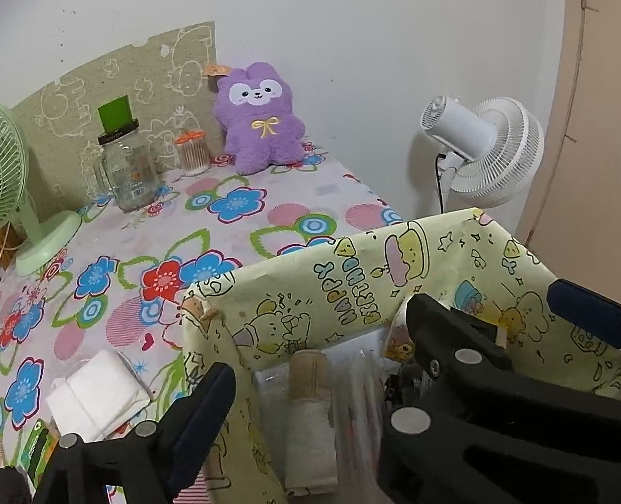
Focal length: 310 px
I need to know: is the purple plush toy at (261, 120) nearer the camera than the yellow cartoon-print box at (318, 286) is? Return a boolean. False
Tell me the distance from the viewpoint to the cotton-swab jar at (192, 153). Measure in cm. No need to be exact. About 49 centimeters
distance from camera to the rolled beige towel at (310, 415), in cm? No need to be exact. About 16 centimeters
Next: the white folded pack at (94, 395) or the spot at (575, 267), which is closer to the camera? The white folded pack at (94, 395)
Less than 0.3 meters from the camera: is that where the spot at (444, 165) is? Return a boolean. False
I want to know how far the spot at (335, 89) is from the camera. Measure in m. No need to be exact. About 0.59 meters
